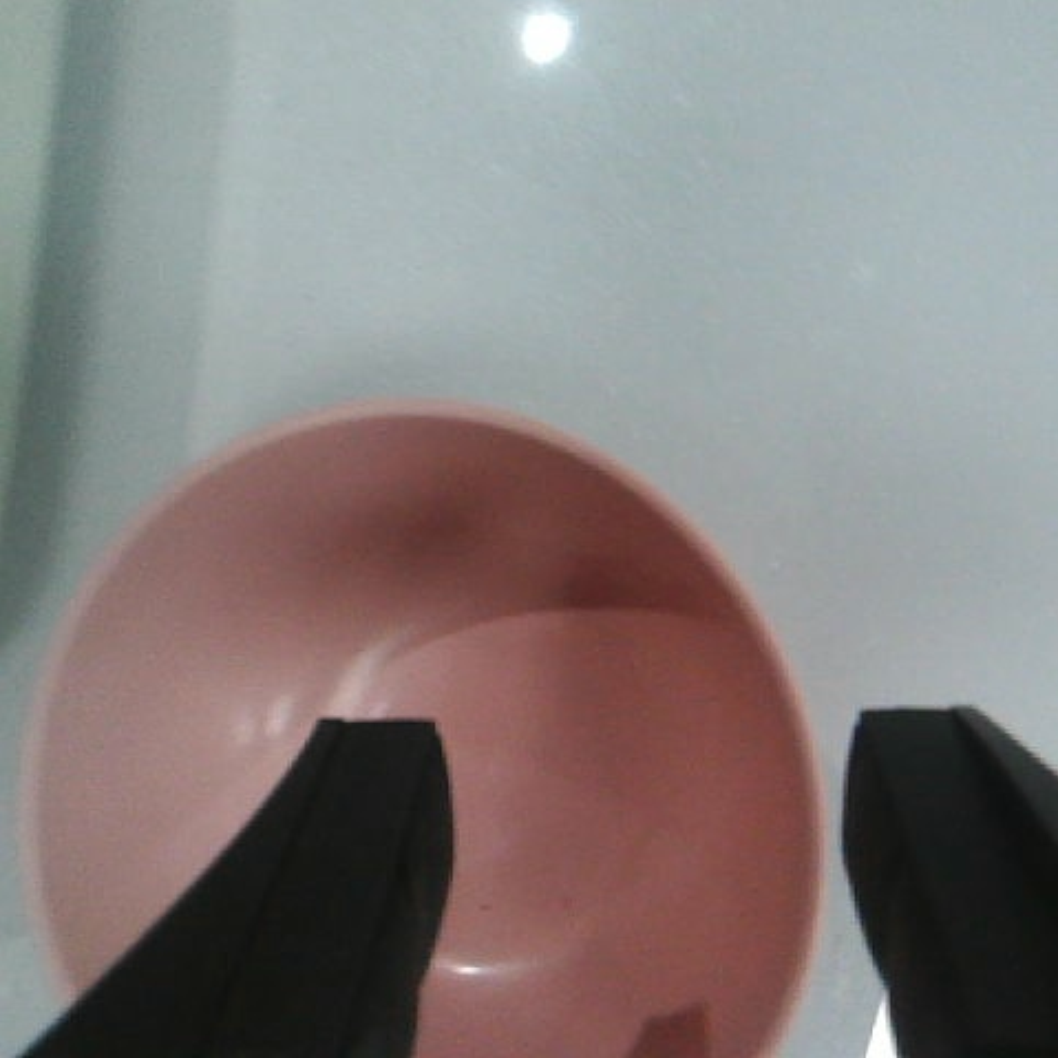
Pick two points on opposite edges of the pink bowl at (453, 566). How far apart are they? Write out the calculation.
True size ≈ 12.8 cm
Edge pixels: (34, 729), (802, 729)
Apparent size = 802 - 34 = 768 px
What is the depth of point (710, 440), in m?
0.224
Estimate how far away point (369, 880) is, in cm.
8.6
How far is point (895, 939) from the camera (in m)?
0.095
